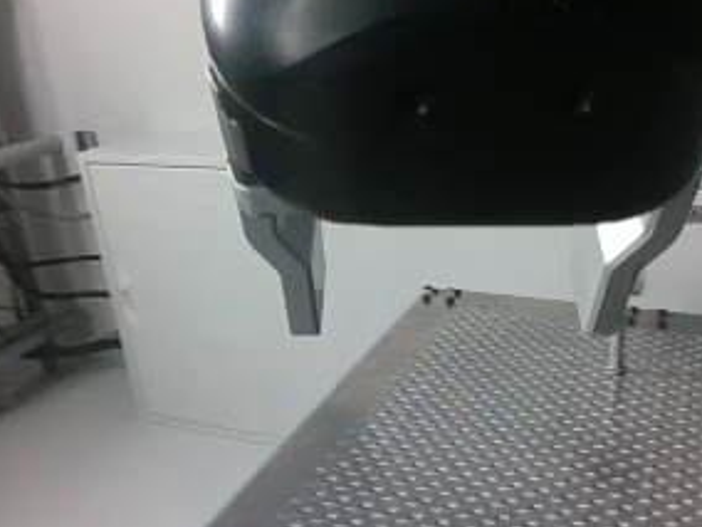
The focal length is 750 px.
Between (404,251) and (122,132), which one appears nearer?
(404,251)

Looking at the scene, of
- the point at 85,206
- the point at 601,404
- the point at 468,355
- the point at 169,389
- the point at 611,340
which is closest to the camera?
the point at 601,404

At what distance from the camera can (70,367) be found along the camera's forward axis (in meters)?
2.364

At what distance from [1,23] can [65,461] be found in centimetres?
112.8

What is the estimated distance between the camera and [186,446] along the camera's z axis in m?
1.901

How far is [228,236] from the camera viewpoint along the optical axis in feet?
5.407

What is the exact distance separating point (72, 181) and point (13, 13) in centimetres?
43.7

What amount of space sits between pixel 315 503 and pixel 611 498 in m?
0.222

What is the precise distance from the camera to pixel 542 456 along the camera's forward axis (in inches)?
23.49

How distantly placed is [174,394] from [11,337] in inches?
23.02

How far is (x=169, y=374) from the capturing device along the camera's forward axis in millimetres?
1900

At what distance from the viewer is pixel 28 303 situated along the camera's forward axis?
226.6cm

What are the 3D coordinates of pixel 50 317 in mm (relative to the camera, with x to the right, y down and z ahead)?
(-881, 162, 2267)

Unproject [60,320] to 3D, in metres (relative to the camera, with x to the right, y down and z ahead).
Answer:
(-0.856, 0.170, 2.276)

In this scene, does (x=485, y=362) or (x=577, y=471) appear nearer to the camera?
(x=577, y=471)

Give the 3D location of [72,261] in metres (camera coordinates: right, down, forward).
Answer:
(-0.791, -0.006, 2.202)

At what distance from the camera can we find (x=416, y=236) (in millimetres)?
1437

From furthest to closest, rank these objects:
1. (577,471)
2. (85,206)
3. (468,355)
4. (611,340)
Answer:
(85,206) > (468,355) > (611,340) > (577,471)

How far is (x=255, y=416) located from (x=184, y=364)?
220 mm

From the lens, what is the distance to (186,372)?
186.7 cm

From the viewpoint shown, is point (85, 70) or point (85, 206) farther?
point (85, 206)

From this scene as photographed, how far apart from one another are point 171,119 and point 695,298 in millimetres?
1283

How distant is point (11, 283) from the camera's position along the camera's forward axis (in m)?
2.242
